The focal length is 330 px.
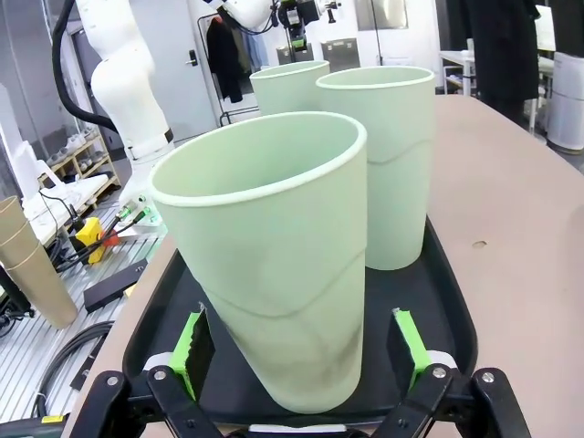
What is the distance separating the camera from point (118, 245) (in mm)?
694

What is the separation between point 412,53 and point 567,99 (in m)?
2.06

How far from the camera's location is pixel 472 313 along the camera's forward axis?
223 millimetres

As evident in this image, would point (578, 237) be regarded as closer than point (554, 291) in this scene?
No

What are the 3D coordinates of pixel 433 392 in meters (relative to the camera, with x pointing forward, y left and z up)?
(0.080, -0.039, -0.046)

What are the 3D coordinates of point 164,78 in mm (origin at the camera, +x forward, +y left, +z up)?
(3632, 1634, 1913)

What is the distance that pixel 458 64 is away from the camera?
2677 mm

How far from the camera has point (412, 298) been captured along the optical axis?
0.801ft

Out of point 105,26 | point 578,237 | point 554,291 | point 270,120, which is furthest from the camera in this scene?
point 105,26

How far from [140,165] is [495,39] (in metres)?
1.98

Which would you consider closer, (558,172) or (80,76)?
(558,172)

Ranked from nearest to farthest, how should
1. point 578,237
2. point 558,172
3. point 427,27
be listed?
point 578,237 < point 558,172 < point 427,27

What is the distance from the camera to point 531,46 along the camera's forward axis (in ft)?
4.47

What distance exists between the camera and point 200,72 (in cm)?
362.3

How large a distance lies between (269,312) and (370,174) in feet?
0.46

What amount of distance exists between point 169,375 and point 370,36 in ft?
13.52

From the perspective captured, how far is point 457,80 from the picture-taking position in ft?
8.50

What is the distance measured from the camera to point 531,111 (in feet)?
7.10

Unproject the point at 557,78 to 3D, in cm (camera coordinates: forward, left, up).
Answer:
(188.8, -216.4, 125.7)

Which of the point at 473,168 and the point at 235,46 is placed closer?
the point at 473,168

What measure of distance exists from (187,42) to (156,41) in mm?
414

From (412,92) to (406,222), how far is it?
10.2cm

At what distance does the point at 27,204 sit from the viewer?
2.962ft
